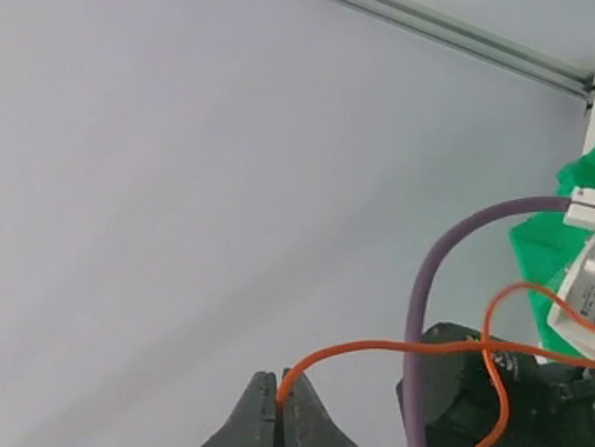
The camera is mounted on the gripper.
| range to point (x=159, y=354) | 84.7 cm |
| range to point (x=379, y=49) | 96.7 cm |
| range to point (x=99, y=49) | 86.5 cm |
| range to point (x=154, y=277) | 85.5 cm |
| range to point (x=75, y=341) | 82.1 cm |
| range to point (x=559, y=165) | 103.8 cm |
